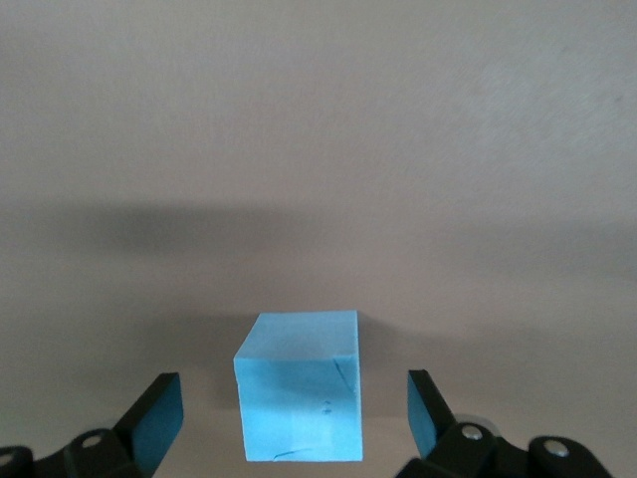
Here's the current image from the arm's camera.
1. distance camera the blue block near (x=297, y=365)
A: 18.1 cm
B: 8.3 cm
A
